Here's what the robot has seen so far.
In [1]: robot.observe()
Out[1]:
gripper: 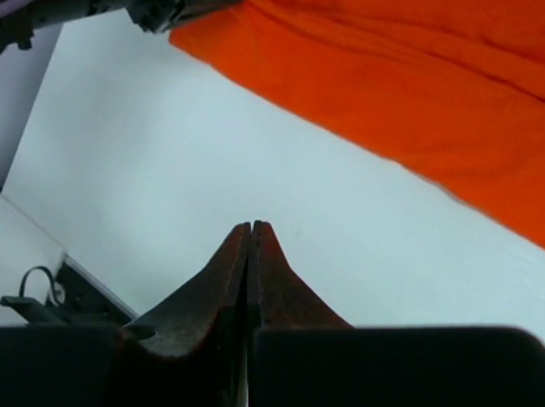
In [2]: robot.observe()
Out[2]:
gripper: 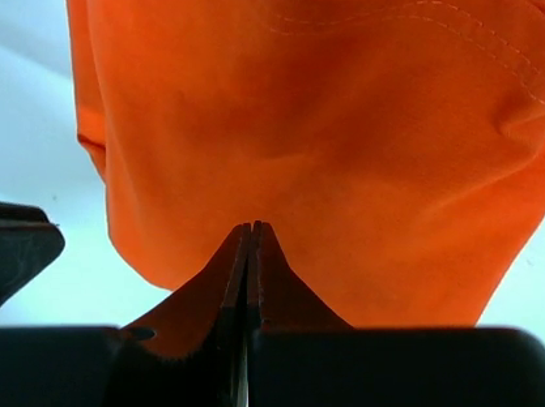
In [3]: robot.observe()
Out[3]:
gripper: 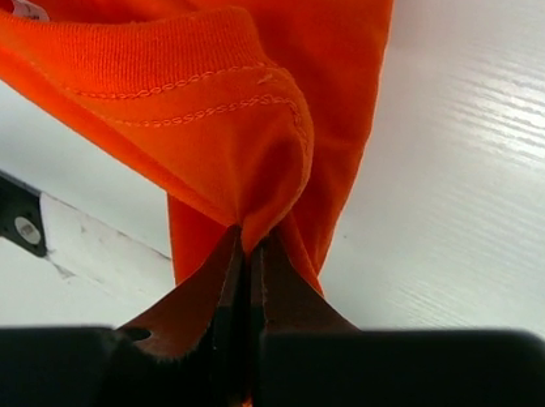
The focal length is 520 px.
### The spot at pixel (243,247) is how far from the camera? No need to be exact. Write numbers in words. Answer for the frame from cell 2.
Twelve centimetres.

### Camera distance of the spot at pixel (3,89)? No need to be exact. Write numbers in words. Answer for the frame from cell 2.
Twenty-five centimetres.

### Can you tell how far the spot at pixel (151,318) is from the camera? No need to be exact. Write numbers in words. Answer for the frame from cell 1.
Eight centimetres.

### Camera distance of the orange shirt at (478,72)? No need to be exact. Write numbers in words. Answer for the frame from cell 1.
Forty-four centimetres.

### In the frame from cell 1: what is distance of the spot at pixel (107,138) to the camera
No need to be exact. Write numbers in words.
Sixty-five centimetres.

